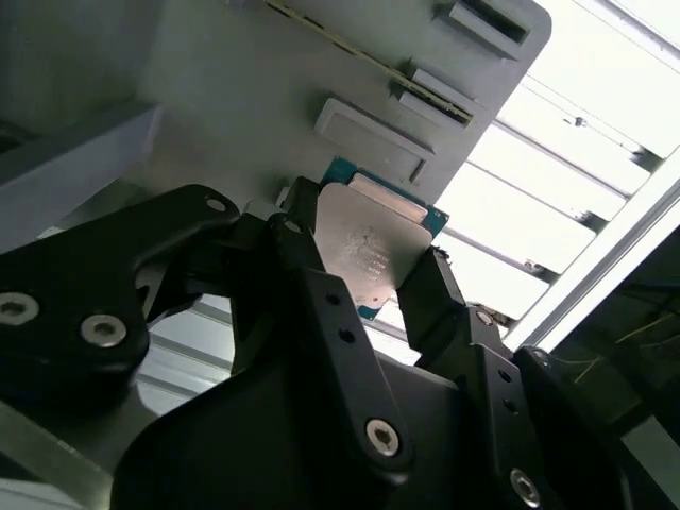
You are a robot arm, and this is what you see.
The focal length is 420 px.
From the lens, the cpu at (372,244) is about 14 cm away.
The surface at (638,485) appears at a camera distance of 8 cm.
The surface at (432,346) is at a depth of 12 cm.
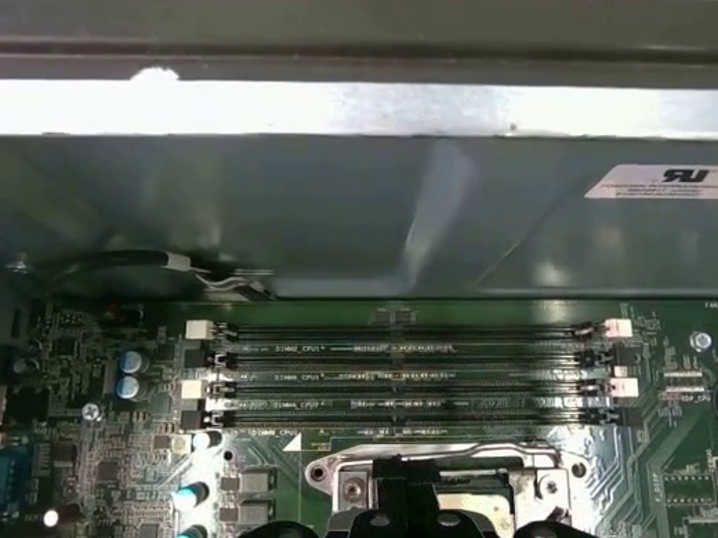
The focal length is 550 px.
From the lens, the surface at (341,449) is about 20 cm away.
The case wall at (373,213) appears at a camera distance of 13 cm.
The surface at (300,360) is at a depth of 20 cm.
